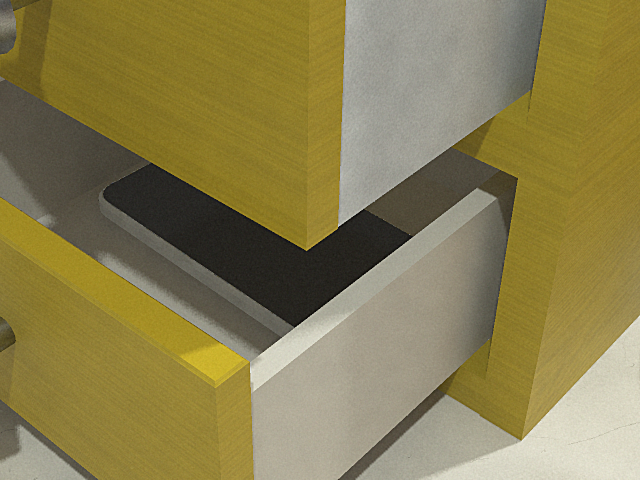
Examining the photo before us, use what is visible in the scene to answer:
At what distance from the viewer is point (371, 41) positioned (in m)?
0.251

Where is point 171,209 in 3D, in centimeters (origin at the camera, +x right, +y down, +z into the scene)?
(-6.0, -1.2, 43.6)

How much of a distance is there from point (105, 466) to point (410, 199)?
0.185 m

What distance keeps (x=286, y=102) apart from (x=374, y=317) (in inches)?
3.64

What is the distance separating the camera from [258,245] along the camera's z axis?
0.419 m

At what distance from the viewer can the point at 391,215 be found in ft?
1.471

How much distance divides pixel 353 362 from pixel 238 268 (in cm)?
10.3

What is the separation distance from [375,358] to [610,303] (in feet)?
0.368

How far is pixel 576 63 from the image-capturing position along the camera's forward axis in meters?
0.291

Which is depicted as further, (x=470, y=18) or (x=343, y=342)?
(x=343, y=342)

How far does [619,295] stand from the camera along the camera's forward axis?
39.9 centimetres

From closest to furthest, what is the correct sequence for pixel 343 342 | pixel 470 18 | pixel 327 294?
pixel 470 18 → pixel 343 342 → pixel 327 294

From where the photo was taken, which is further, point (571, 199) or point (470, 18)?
point (571, 199)

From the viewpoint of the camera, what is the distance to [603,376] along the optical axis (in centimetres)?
40.8

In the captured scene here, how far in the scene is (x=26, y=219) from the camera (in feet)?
1.012

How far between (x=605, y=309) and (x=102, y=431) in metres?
0.186

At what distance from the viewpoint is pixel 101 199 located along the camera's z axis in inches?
17.37

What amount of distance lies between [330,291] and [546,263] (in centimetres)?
9.4

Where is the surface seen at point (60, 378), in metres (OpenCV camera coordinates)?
(-0.078, 0.041, 0.322)

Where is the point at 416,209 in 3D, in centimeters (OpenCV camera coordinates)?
(4.0, -1.3, 45.2)

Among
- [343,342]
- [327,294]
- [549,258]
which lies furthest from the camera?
[327,294]

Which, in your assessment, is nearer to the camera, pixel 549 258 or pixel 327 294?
pixel 549 258

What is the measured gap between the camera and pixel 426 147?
0.966 feet
